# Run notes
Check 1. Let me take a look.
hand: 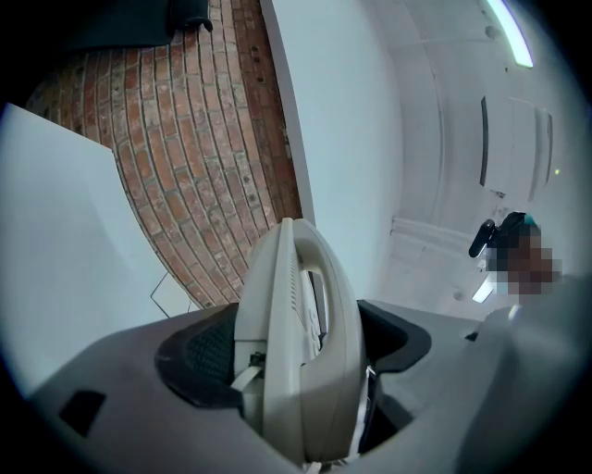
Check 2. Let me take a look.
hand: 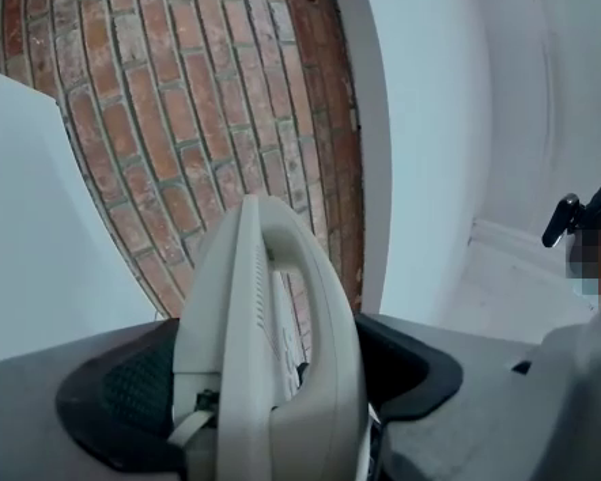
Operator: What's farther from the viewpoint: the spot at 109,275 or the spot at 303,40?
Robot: The spot at 303,40.
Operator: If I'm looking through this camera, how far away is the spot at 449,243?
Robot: 1159 mm.
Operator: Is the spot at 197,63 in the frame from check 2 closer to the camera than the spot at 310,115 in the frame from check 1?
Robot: Yes.
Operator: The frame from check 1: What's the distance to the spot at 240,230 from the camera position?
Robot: 612 mm.
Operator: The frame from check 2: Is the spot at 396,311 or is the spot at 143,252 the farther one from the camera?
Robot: The spot at 396,311.
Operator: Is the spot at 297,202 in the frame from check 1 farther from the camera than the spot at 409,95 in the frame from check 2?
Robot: Yes.
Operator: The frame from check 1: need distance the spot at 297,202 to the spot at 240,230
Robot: 348 mm.
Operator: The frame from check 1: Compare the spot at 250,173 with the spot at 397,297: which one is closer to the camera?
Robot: The spot at 250,173.
